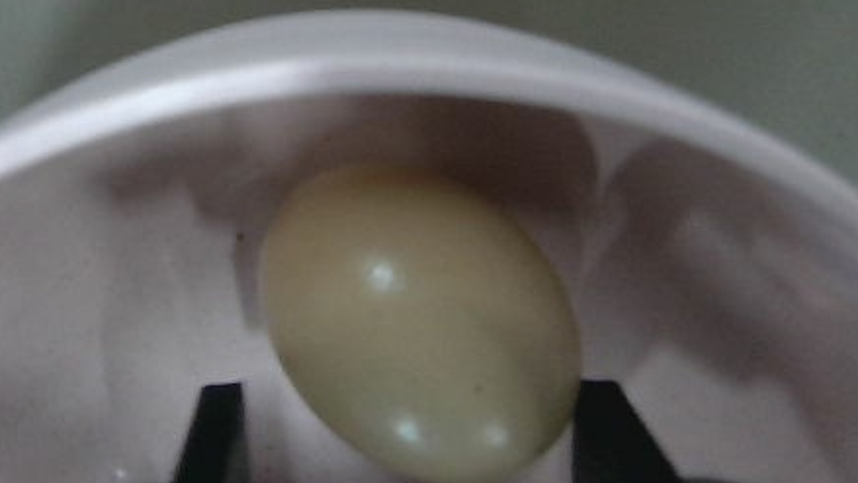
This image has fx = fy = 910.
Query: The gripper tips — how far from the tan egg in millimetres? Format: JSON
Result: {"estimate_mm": 46}
